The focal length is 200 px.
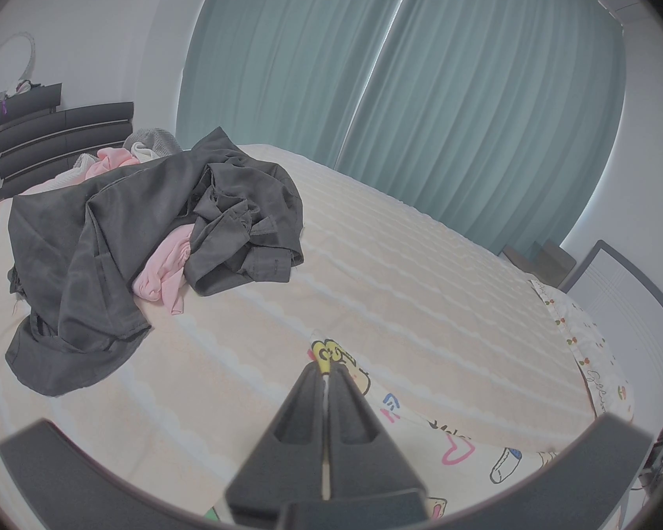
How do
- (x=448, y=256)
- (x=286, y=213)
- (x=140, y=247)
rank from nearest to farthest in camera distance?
(x=140, y=247) → (x=286, y=213) → (x=448, y=256)

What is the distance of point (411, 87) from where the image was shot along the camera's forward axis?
2.842ft

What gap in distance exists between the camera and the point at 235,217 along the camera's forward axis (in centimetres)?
22.7

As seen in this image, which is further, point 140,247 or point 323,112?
point 323,112

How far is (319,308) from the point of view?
25.7 cm

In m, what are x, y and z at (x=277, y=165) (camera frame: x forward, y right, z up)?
(0.351, -0.102, 0.187)

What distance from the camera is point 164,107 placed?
1174mm

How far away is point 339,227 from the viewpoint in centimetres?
46.6

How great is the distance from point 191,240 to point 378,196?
788 mm

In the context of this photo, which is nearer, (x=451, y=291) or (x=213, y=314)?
(x=213, y=314)

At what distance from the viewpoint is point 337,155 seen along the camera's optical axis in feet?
3.89

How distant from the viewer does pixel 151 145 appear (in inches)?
8.66

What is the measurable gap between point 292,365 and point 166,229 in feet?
0.66

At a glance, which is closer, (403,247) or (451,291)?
(451,291)

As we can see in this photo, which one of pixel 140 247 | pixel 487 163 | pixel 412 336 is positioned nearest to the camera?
pixel 140 247

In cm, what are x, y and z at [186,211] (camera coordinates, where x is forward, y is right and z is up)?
(20.6, -17.3, 6.4)

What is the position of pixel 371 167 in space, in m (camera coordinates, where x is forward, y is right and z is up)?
(1.165, 0.251, 0.598)

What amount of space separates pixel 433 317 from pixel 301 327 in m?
0.23

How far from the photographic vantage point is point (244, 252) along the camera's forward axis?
255 millimetres

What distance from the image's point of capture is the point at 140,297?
0.16 metres

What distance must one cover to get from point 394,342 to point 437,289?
208 millimetres

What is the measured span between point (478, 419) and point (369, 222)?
1.620ft

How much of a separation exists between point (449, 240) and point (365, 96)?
0.95m
